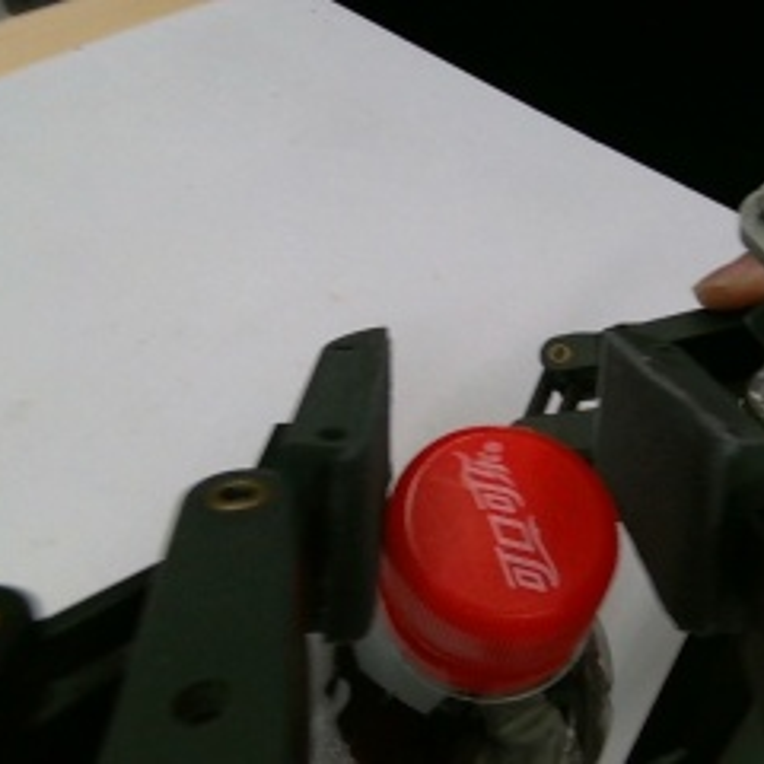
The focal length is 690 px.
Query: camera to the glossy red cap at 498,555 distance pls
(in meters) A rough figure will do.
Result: 0.09
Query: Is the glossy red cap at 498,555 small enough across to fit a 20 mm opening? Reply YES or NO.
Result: NO
